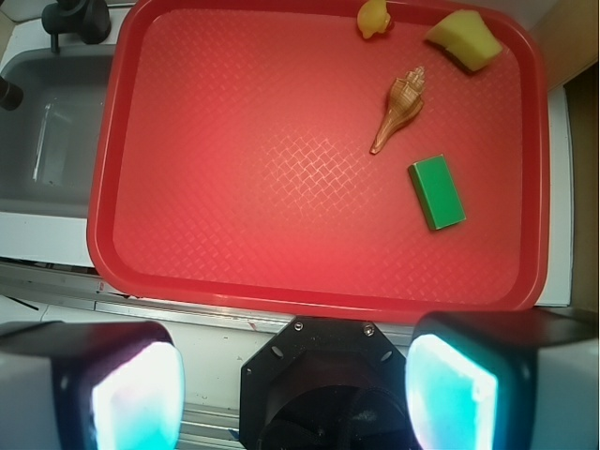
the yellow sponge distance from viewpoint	26.4 cm
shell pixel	(402, 107)
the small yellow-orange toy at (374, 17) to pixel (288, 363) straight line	31.6 cm
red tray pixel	(235, 282)
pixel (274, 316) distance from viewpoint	27.6 cm
